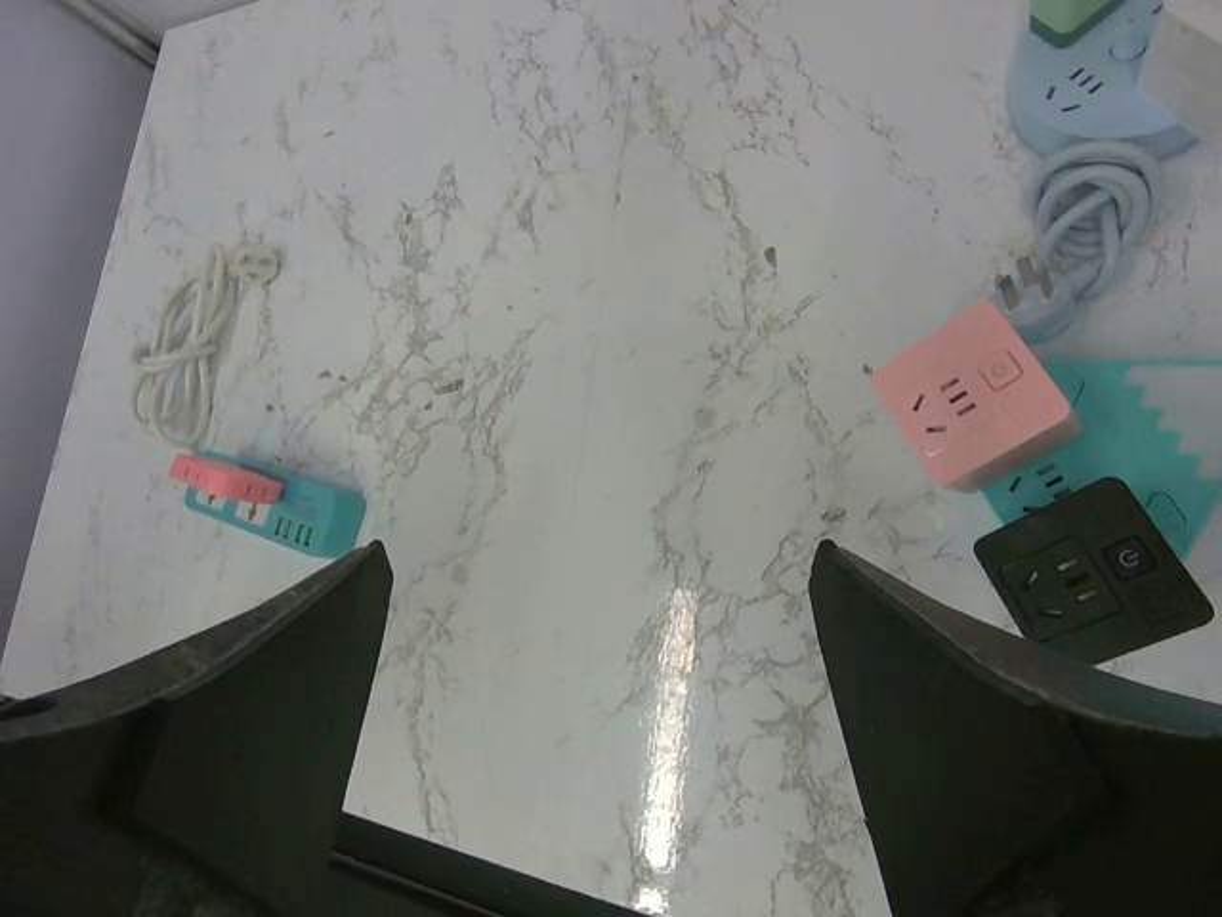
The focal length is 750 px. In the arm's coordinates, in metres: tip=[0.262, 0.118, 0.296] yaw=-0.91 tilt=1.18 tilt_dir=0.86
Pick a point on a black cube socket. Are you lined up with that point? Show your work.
Black cube socket: pixel (1093, 568)
Spot straight below the gripper: (831, 624)
Offset right in the image ≈ 0.111 m
Offset up in the image ≈ 0.012 m
Image right, in the arm's axes = (cos(yaw), sin(yaw)) = (cos(-0.91), sin(-0.91)) = (0.614, -0.790)
Image up, in the arm's axes = (-sin(yaw), cos(yaw)) = (0.790, 0.614)
Move = offset right × image right + offset up × image up = 0.111 × (0.614, -0.790) + 0.012 × (0.790, 0.614) = (0.078, -0.080) m
New position = tip + move = (0.262, 0.118) + (0.078, -0.080) = (0.340, 0.038) m
Distance to move = √(0.078² + (-0.080)²) = 0.112 m
Lined up (within 0.02 m)? 0.112 ≥ 0.02, so no
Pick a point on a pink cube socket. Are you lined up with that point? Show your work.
Pink cube socket: pixel (970, 398)
Spot straight below the gripper: (831, 624)
Offset right in the image ≈ 0.078 m
Offset up in the image ≈ 0.085 m
Image right, in the arm's axes = (cos(yaw), sin(yaw)) = (cos(-0.91), sin(-0.91)) = (0.614, -0.790)
Image up, in the arm's axes = (-sin(yaw), cos(yaw)) = (0.790, 0.614)
Move = offset right × image right + offset up × image up = 0.078 × (0.614, -0.790) + 0.085 × (0.790, 0.614) = (0.115, -0.009) m
New position = tip + move = (0.262, 0.118) + (0.115, -0.009) = (0.377, 0.109) m
Distance to move = √(0.115² + (-0.009)²) = 0.115 m
Lined up (within 0.02 m)? 0.115 ≥ 0.02, so no
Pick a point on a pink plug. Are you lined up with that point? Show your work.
Pink plug: pixel (268, 497)
Spot straight below the gripper: (831, 624)
Offset right in the image ≈ -0.373 m
Offset up in the image ≈ 0.096 m
Image right, in the arm's axes = (cos(yaw), sin(yaw)) = (cos(-0.91), sin(-0.91)) = (0.614, -0.790)
Image up, in the arm's axes = (-sin(yaw), cos(yaw)) = (0.790, 0.614)
Move = offset right × image right + offset up × image up = -0.373 × (0.614, -0.790) + 0.096 × (0.790, 0.614) = (-0.153, 0.354) m
New position = tip + move = (0.262, 0.118) + (-0.153, 0.354) = (0.109, 0.472) m
Distance to move = √((-0.153)² + 0.354²) = 0.386 m
Lined up (within 0.02 m)? 0.386 ≥ 0.02, so no
